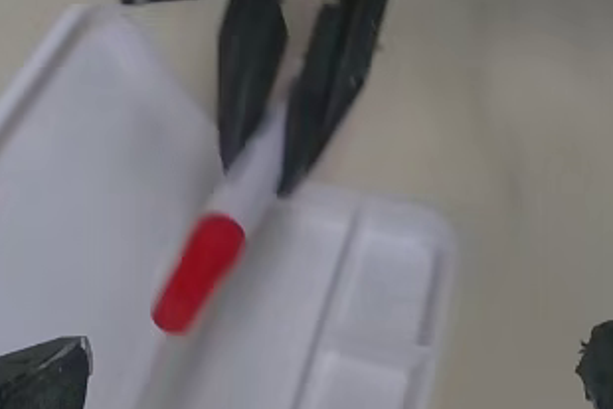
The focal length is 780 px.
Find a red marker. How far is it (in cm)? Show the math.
Location: (234, 210)
Endpoints: (163, 328), (284, 131)
Size in pixels = sqrt((284 - 163)^2 + (328 - 131)^2) = 231 px
True size ≈ 6.3 cm
Distance = focal length * true size / size in pixels = 780 * 6.3 / 231 = 21.3 cm
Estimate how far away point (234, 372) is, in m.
0.264
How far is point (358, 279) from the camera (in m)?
0.286
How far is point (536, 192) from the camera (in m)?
0.314
